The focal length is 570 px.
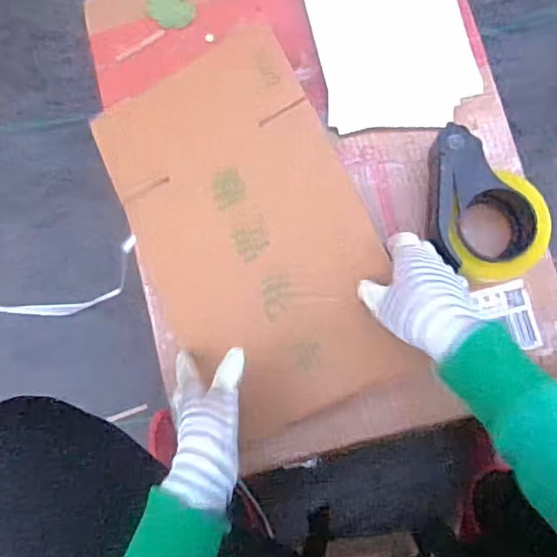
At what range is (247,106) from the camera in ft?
2.004

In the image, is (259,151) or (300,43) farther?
(300,43)

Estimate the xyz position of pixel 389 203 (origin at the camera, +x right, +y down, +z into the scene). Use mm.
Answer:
(126, -85, 648)

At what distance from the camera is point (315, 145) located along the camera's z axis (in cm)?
58.7

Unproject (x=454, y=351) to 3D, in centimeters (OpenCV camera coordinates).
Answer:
(13.7, 5.7, 44.5)

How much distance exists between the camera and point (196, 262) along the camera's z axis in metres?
0.620

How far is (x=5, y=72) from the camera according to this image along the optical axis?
95.7 centimetres

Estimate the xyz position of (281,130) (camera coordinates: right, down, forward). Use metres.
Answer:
(0.004, -0.155, 0.598)

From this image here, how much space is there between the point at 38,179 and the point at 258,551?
0.694 m

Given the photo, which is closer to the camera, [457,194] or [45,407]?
[45,407]

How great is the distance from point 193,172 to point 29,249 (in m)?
0.482

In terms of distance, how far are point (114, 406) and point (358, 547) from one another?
0.402 meters

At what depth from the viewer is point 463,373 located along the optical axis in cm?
44.2

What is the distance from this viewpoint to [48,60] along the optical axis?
96.1 centimetres

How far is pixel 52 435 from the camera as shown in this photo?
519 mm

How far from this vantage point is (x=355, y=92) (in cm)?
65.9

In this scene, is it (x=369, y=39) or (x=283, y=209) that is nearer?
(x=283, y=209)

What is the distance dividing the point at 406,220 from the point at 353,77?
17.8 centimetres

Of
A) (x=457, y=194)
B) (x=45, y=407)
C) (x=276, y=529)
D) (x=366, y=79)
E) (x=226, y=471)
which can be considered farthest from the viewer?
(x=276, y=529)

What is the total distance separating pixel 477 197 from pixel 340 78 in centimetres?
21.2

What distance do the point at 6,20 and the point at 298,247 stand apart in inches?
28.33

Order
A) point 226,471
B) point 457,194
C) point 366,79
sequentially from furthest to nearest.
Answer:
point 366,79 → point 457,194 → point 226,471

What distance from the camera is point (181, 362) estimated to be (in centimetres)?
56.2
